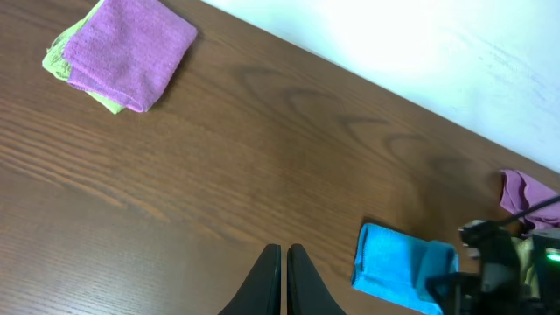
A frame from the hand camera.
viewer distance to the spot at 215,52: 457 millimeters.
the spot at 448,134 range from camera: 573 millimeters.
shallower of the spot at 472,94 and the spot at 350,283: The spot at 350,283.
Distance (the spot at 472,94, the spot at 448,134): 86 millimeters.
